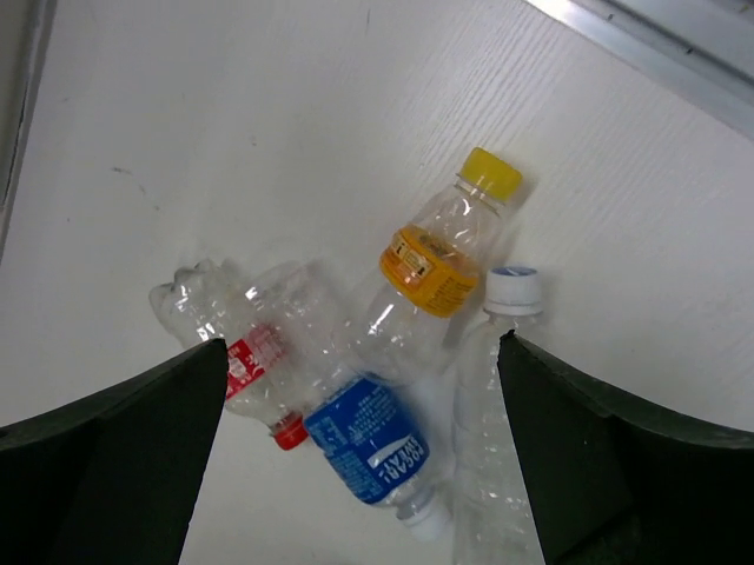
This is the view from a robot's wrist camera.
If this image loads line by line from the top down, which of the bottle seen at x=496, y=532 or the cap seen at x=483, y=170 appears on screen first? The cap.
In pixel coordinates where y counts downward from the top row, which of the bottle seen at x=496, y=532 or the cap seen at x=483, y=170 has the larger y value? The bottle.
